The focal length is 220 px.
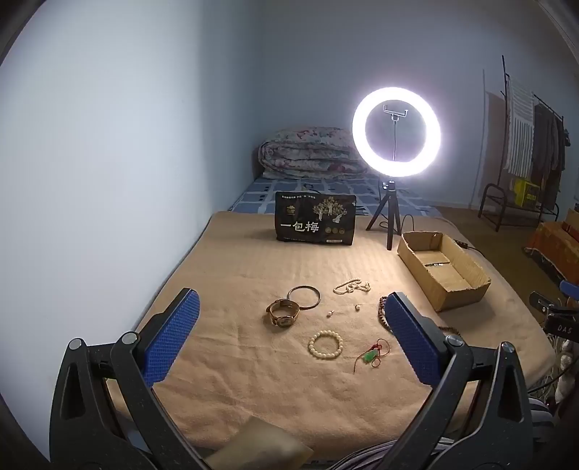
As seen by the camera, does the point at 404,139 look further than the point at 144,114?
Yes

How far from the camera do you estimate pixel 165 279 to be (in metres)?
0.497

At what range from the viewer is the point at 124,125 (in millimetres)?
314

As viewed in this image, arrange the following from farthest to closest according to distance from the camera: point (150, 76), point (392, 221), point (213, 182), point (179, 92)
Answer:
point (213, 182), point (392, 221), point (179, 92), point (150, 76)

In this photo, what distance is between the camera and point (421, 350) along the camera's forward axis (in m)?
0.069

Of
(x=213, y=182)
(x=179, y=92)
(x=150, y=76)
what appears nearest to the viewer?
(x=150, y=76)

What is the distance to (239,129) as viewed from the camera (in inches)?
40.86

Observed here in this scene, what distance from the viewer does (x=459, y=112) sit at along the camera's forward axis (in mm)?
1420

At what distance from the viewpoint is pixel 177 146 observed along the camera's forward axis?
52.5 cm

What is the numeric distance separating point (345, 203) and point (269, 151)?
838 millimetres

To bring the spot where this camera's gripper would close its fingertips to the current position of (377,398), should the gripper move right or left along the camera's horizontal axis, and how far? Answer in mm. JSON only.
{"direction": "right", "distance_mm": 131}

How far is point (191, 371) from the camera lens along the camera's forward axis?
0.945 ft

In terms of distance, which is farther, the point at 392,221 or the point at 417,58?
the point at 417,58

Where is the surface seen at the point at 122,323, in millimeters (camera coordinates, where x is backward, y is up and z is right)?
(-321, -188, -333)

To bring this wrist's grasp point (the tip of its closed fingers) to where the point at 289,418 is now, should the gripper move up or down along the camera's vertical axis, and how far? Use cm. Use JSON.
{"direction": "down", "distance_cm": 23.2}

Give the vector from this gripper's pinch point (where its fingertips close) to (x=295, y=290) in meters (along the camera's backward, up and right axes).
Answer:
(-0.350, -0.101, 0.012)

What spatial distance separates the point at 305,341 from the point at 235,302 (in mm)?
171

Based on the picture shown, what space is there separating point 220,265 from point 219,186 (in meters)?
0.409

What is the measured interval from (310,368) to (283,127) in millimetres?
1632

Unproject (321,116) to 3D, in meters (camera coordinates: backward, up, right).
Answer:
(-1.556, 0.859, 0.240)

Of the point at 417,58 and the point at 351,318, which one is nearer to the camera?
the point at 351,318

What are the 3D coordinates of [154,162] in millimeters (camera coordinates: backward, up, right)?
(-439, 155, -319)

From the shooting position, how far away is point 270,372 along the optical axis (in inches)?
11.88

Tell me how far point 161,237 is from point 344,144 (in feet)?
3.712

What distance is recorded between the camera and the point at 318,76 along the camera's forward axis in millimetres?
1409

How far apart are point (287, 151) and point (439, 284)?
115.4cm

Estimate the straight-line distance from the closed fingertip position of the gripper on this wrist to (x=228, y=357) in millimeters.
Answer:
286
